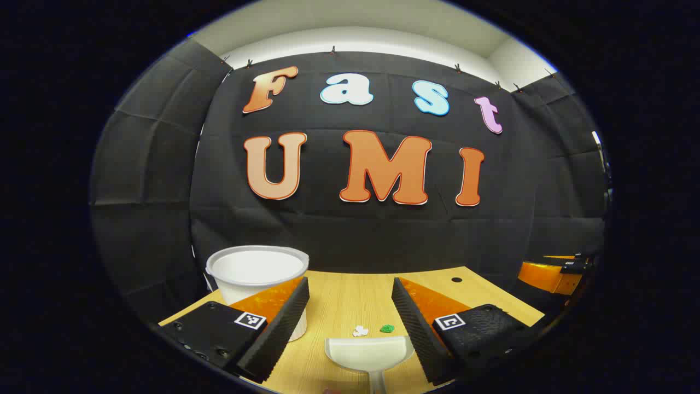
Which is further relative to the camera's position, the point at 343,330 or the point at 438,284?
the point at 438,284

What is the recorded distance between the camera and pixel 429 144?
663mm

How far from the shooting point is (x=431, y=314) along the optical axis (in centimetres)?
7.2

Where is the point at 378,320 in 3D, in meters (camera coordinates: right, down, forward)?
(0.087, 0.411, 0.401)

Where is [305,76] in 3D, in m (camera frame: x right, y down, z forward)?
(-0.218, -0.699, 0.649)

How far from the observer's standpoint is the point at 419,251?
704 mm

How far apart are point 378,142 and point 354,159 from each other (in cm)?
12.7

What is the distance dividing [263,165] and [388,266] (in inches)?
29.48

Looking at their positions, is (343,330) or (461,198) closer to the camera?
(343,330)

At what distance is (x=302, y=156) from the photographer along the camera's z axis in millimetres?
672

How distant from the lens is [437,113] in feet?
2.138

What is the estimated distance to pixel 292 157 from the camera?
2.194 feet

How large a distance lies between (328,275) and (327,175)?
501 millimetres

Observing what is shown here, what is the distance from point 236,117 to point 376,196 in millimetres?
816

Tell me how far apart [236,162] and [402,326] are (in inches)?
38.13

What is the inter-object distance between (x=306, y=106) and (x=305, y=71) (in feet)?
0.912

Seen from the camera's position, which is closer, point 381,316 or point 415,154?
point 381,316

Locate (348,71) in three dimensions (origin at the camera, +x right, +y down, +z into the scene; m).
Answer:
(-0.005, -0.718, 0.649)

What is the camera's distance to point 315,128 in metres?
0.663

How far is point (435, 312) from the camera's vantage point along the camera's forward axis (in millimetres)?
75

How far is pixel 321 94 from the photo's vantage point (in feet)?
2.139
